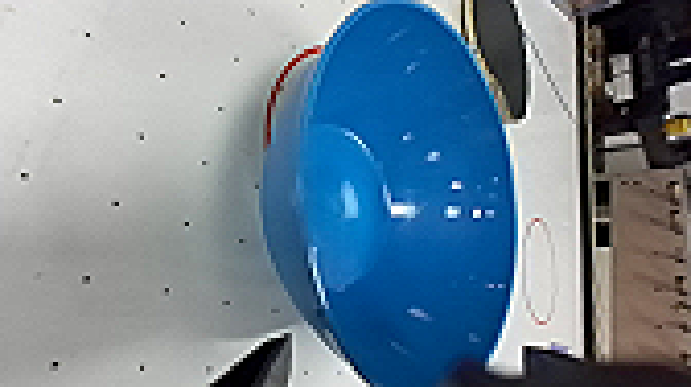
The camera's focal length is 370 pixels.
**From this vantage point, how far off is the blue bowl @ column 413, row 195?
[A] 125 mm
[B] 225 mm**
B

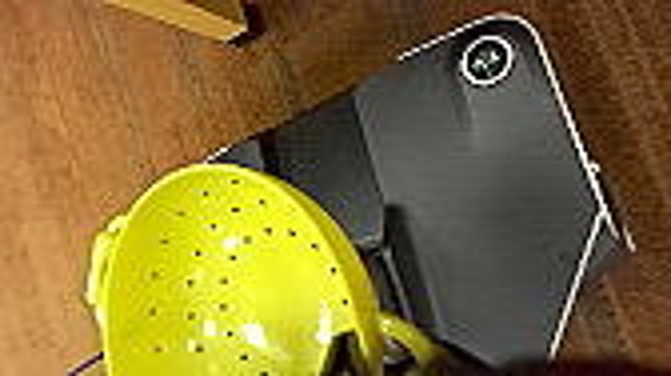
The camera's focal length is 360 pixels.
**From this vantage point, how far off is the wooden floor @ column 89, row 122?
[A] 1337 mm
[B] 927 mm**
A

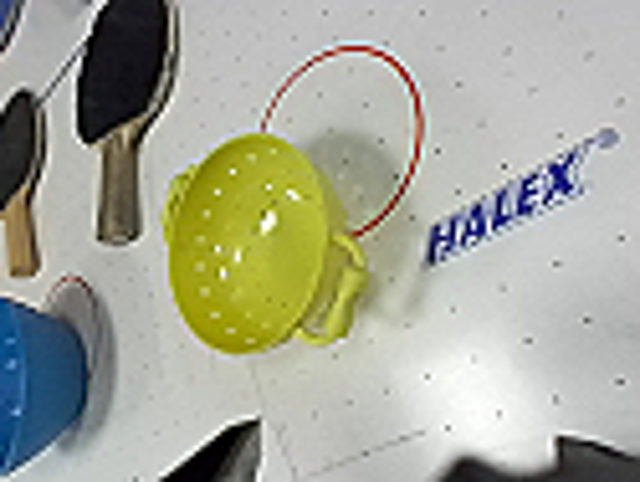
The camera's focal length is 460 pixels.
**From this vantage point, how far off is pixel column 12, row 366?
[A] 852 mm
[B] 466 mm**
B

